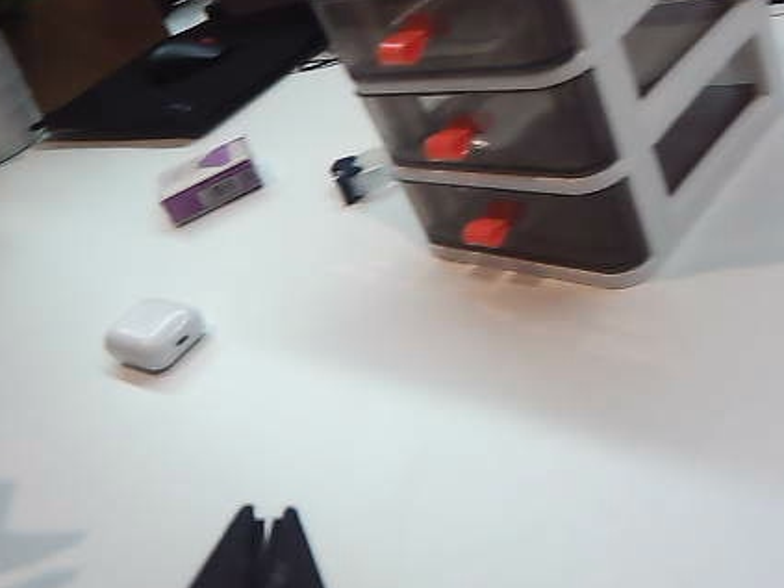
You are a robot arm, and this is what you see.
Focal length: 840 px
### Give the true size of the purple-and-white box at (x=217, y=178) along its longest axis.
7.4 centimeters.

